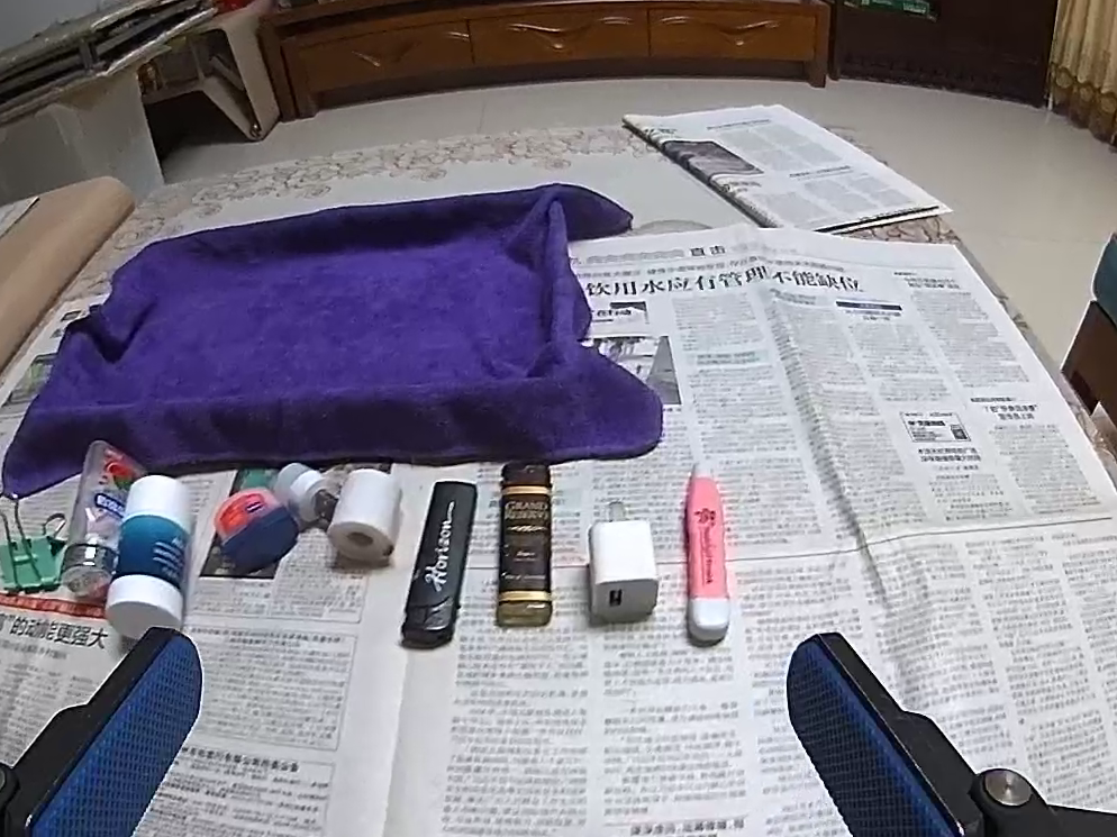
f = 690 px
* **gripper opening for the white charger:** 0.026 metres.
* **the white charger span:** 0.042 metres.
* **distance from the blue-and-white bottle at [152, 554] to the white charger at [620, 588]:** 0.201 metres.
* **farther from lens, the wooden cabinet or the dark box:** The wooden cabinet.
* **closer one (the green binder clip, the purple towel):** The green binder clip.
